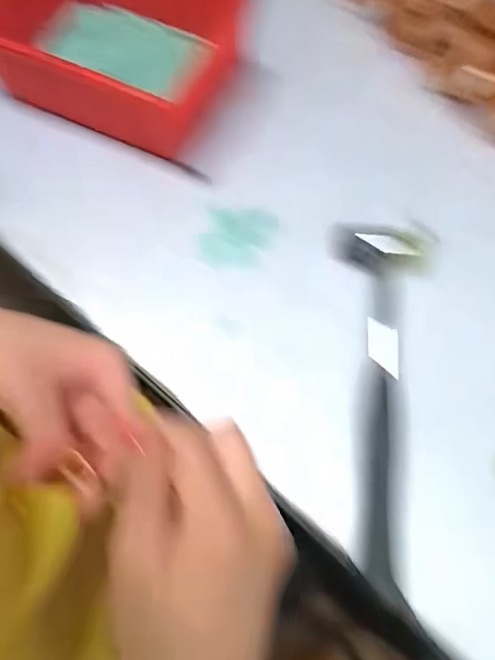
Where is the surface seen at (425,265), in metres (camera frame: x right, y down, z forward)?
(0.126, -0.044, 0.293)

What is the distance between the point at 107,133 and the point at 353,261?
23.1 cm

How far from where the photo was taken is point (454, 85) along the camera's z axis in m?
0.343

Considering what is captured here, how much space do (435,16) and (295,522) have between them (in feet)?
1.348

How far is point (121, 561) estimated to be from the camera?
0.143 metres

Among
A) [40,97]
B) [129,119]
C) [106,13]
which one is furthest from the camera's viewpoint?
[106,13]

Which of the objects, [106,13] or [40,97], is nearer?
[40,97]

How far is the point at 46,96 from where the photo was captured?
1.106 ft

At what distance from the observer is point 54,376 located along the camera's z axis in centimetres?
21.4

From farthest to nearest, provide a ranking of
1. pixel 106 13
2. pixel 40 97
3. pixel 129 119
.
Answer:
pixel 106 13, pixel 40 97, pixel 129 119

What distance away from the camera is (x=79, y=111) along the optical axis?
33.4cm

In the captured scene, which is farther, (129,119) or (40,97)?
(40,97)

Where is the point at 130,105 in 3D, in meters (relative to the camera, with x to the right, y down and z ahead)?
(-0.085, -0.160, 0.295)

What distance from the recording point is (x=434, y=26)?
354 millimetres

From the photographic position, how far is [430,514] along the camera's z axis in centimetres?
26.7

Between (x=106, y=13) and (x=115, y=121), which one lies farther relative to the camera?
(x=106, y=13)

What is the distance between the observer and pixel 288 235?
31.3 centimetres

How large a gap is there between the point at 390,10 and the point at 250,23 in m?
0.120

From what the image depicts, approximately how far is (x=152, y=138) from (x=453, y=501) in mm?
343

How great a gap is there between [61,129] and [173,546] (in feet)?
1.203

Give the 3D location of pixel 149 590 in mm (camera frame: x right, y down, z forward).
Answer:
(-36, 95, 140)

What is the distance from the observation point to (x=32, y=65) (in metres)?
0.305

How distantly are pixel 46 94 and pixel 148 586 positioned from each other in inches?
14.50
